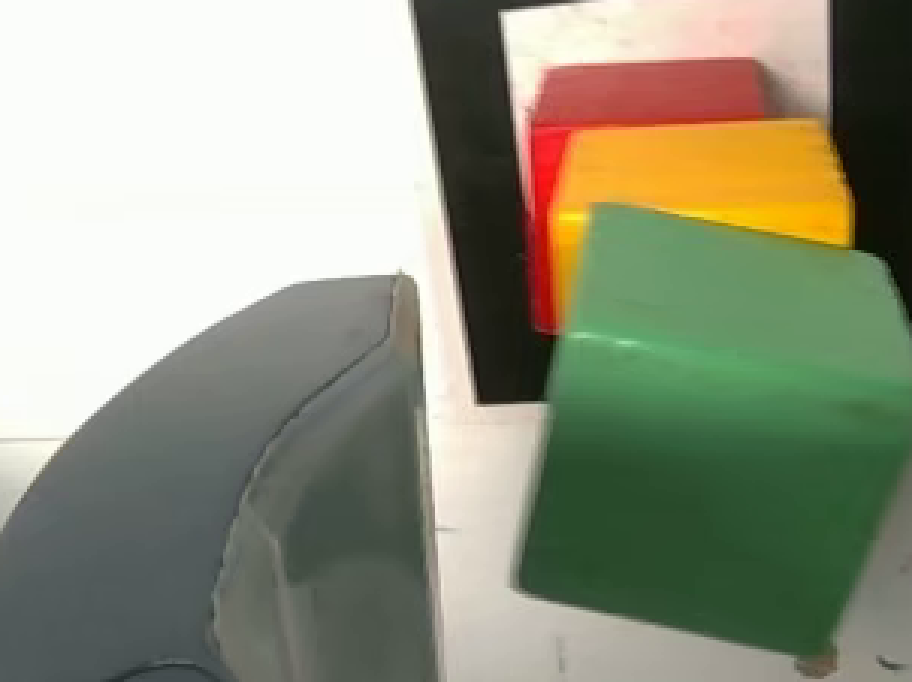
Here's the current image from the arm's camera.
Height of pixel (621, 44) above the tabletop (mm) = 0
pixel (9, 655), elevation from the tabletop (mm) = 185
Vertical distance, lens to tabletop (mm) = 237
